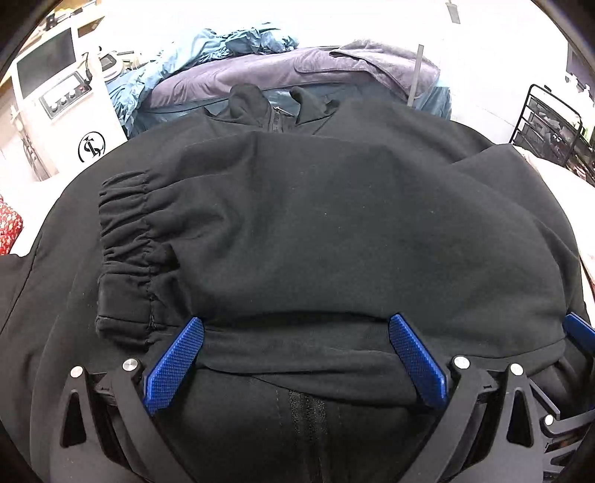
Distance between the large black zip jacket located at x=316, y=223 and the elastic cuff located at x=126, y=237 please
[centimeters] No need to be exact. 10 cm
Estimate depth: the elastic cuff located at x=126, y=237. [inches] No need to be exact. 4 in
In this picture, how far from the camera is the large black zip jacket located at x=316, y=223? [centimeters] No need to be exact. 10 cm
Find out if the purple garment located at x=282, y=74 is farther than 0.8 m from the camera No
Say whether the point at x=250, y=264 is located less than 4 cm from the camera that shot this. No
